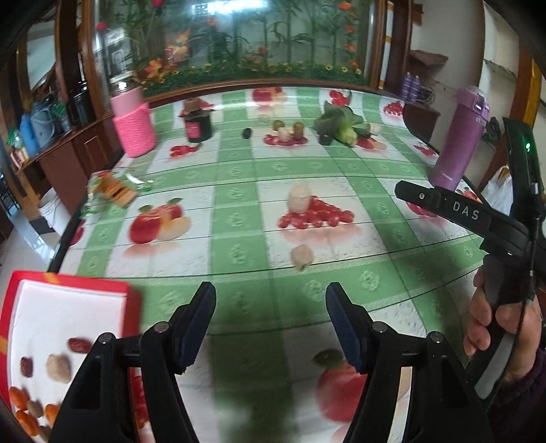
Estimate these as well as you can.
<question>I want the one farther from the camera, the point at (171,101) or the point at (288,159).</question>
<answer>the point at (171,101)</answer>
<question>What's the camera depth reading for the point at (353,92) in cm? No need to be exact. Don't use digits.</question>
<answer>forty-six centimetres</answer>
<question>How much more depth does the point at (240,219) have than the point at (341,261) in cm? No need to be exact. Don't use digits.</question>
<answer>four centimetres</answer>
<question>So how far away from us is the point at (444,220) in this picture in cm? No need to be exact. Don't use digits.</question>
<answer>twenty-five centimetres</answer>
